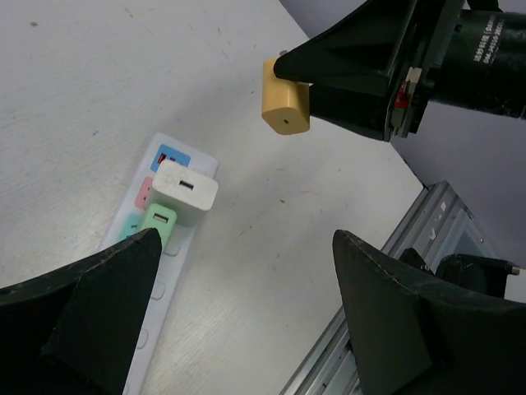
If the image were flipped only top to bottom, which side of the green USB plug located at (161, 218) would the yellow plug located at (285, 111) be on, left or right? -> right
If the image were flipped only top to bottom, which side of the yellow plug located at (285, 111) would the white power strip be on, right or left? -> left
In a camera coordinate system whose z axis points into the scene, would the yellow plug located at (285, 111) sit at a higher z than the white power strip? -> no
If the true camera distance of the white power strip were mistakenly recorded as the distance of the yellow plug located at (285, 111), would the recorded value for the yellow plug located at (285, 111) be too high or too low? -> too high
